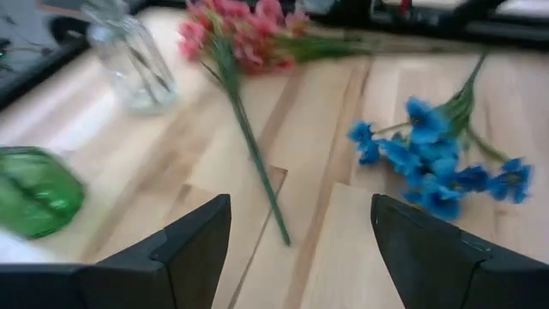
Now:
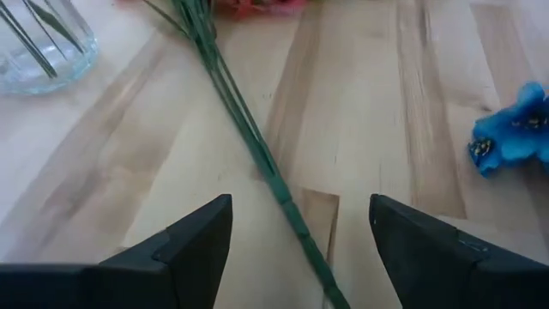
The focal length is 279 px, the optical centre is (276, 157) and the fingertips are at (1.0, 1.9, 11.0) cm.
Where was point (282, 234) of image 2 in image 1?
[258, 187]
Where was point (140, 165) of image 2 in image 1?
[194, 151]
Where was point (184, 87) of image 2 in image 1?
[220, 114]
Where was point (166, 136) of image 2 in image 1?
[209, 137]
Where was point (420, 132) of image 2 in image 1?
[341, 141]
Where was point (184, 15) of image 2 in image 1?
[223, 74]
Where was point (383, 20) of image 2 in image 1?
[341, 78]
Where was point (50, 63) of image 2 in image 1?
[155, 97]
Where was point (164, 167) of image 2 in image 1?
[206, 153]
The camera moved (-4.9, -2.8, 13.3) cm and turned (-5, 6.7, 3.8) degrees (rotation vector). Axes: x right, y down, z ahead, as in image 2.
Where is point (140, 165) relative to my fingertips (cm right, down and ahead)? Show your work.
Same point in image 1: (194, 151)
Lens distortion: small
Corrected for the turn = (194, 151) rotated by (5, -6.7, -3.8) degrees = (156, 133)
Shift in y = 133 - 165 = -32 px
Pixels from centre = 133 - 157 = -24 px
Depth = (focal length · move down - pixels from centre · move ahead) / shift = (279 · (-2.8) - (-24) · 13.3) / (-32) = (-781.2 - (-319.2)) / (-32) = -462 / (-32) = 14.4 cm
Right of the camera = (x - centre x) · depth / focal length = (140 - 276) · 14.4 / 279 = -7.0 cm
Down from the camera = (y - centre y) · depth / focal length = (165 - 157) · 14.4 / 279 = 0.4 cm
Offset = (right, down, depth) - fingertips = (-7.0, 0.4, 14.4) - (1.0, 1.9, 11.0) = (-8.0, -1.5, 3.4) cm
Between the fingers? no
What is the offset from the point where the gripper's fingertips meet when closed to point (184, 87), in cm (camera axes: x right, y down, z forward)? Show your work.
Same point in image 1: (220, 114)
Lens distortion: small
Corrected for the turn = (220, 114) rotated by (5, -6.7, -3.8) degrees = (180, 92)
Shift in y = 92 - 87 = 5 px, too small to triangulate
Depth by eye ≈ 16.9 cm
Right of the camera = (x - centre x) · depth / focal length = (184 - 276) · 16.9 / 279 = -5.6 cm
Down from the camera = (y - centre y) · depth / focal length = (87 - 157) · 16.9 / 279 = -4.2 cm
Offset = (right, down, depth) - fingertips = (-5.6, -4.2, 16.9) - (1.0, 1.9, 11.0) = (-6.6, -6.1, 5.9) cm
Between the fingers? no
